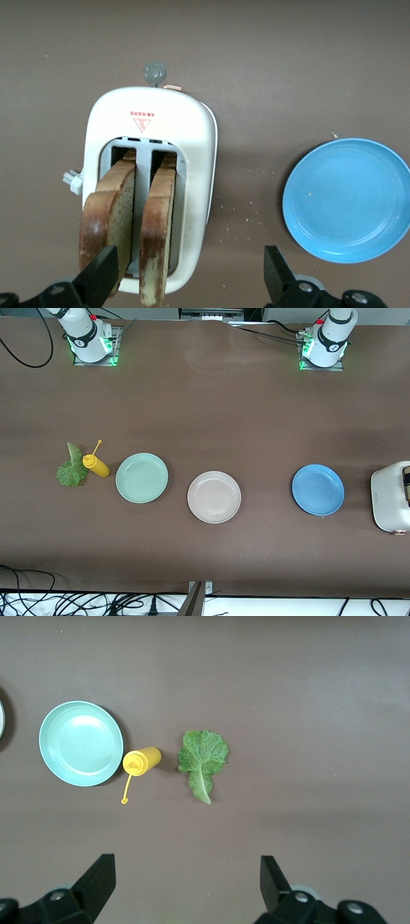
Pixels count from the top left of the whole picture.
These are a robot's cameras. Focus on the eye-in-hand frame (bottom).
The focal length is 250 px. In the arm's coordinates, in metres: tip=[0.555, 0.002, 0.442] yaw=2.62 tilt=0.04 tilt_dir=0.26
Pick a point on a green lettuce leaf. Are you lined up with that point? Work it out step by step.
Green lettuce leaf: at (203, 761)
Spot straight below the gripper: (205, 770)
Gap right in the picture: about -0.005 m
Gap up in the picture: about 0.020 m
Picture right, in the arm's axes = (cos(yaw), sin(yaw)) = (cos(2.62), sin(2.62)) = (-0.867, 0.498)
Picture up, in the arm's axes = (-sin(yaw), cos(yaw)) = (-0.498, -0.867)
Move = gap right * picture right + gap up * picture up = -0.005 * (-0.867, 0.498) + 0.020 * (-0.498, -0.867) = (-0.006, -0.020) m
Target = tip + move = (0.555, 0.002) + (-0.006, -0.020) = (0.549, -0.018) m
Length of the move = sqrt((-0.006)^2 + (-0.020)^2) = 0.021 m
Lined up (within 0.02 m)? 0.021 >= 0.02, so no
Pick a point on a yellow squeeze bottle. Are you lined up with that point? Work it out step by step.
Yellow squeeze bottle: at (141, 761)
Spot straight below the gripper: (205, 770)
Gap right in the picture: about -0.112 m
Gap up in the picture: about 0.035 m
Picture right, in the arm's axes = (cos(yaw), sin(yaw)) = (cos(2.62), sin(2.62)) = (-0.867, 0.498)
Picture up, in the arm's axes = (-sin(yaw), cos(yaw)) = (-0.498, -0.867)
Move = gap right * picture right + gap up * picture up = -0.112 * (-0.867, 0.498) + 0.035 * (-0.498, -0.867) = (0.080, -0.086) m
Target = tip + move = (0.555, 0.002) + (0.080, -0.086) = (0.635, -0.084) m
Length of the move = sqrt(0.080^2 + (-0.086)^2) = 0.117 m
Lined up (within 0.02 m)? 0.117 >= 0.02, so no
